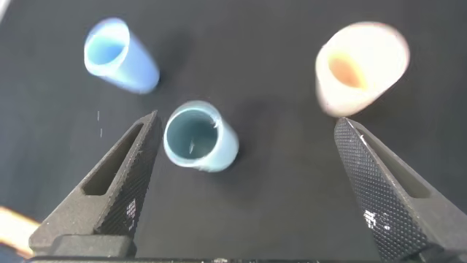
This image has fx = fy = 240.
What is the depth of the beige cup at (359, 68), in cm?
25.9
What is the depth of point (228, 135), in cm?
30.0
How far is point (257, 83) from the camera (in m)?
0.38
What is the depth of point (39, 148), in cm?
47.0
